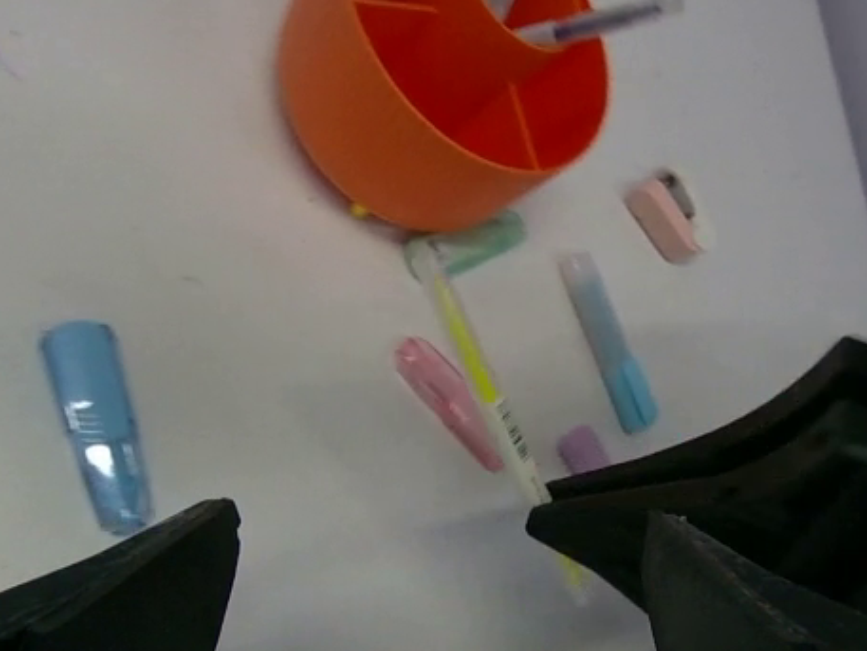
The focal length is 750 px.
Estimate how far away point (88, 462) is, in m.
0.284
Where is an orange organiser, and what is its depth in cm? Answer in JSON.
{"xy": [437, 105], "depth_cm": 34.5}
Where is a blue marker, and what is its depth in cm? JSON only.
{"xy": [623, 376], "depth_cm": 46.0}
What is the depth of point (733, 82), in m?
0.619
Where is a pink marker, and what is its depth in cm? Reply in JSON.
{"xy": [424, 367], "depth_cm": 38.3}
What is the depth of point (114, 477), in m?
0.288
